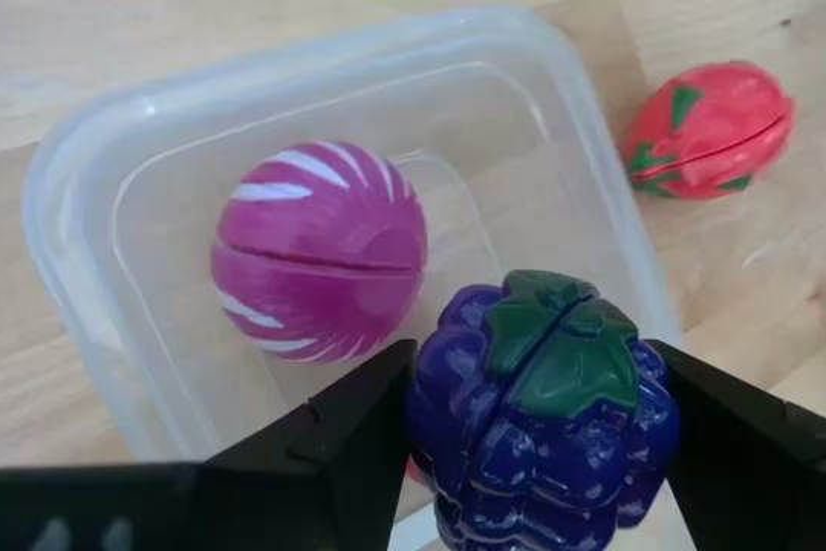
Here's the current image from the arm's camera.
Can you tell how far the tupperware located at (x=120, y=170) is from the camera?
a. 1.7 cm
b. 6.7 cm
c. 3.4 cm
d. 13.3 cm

d. 13.3 cm

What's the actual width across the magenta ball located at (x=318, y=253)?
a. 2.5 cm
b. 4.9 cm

b. 4.9 cm

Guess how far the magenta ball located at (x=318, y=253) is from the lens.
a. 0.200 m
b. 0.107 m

b. 0.107 m

